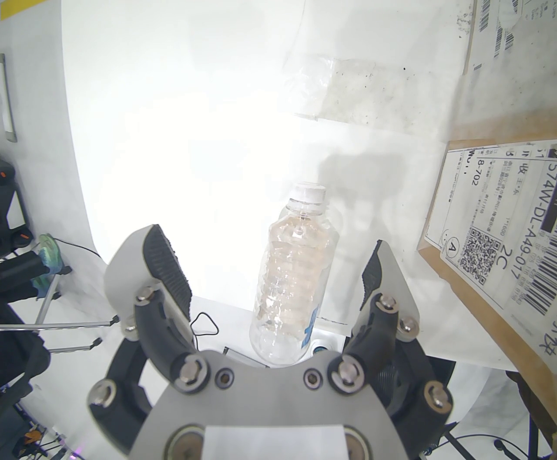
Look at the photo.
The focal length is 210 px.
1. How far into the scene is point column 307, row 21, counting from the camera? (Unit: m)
0.155 m
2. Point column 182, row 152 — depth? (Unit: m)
0.219 m
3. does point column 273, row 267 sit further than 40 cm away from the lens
no
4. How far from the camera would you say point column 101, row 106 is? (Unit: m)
0.223 m
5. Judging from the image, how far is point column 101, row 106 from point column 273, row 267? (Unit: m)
0.266 m
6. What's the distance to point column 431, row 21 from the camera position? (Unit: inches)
5.3 in
